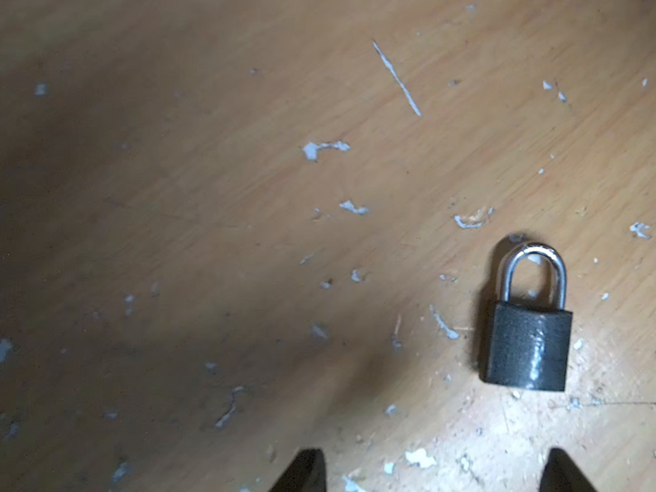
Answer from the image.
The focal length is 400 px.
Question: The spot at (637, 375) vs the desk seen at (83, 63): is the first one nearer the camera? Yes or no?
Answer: Yes.

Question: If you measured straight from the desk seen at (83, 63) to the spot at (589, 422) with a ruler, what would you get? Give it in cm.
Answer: 22.3

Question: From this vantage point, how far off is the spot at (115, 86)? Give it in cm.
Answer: 16.5

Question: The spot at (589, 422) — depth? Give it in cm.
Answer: 13.9

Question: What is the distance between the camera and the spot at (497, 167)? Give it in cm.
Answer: 14.8

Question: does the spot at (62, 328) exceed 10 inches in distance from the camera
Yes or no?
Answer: No.

